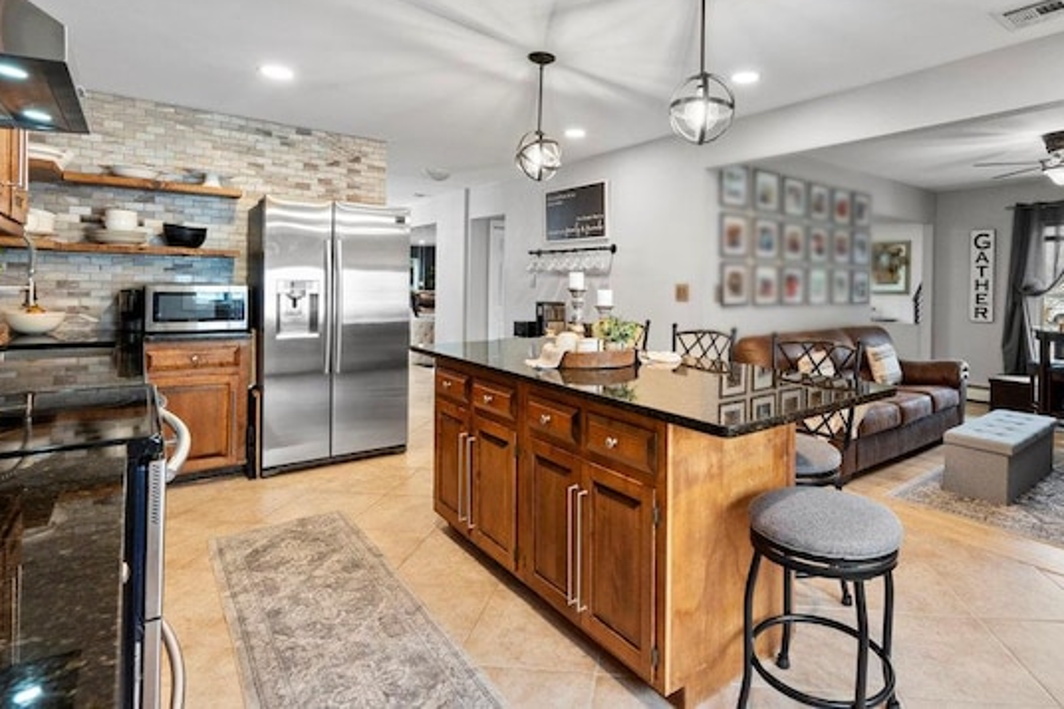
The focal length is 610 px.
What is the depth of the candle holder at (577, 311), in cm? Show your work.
Edges: (577, 288), (577, 334)
True size ≈ 22.3 cm
Size in the image = 334 − 288 = 46 px
Distance = focal length × true size / size in the image = 610 × 22.3 / 46 = 295.7 cm
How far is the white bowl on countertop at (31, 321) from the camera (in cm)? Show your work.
Edges: (4, 319), (63, 321)
True size ≈ 32.5 cm
Size in the image = √((63 − 4)² + (321 − 319)²) = 59 px
Distance = focal length × true size / size in the image = 610 × 32.5 / 59 = 336.0 cm
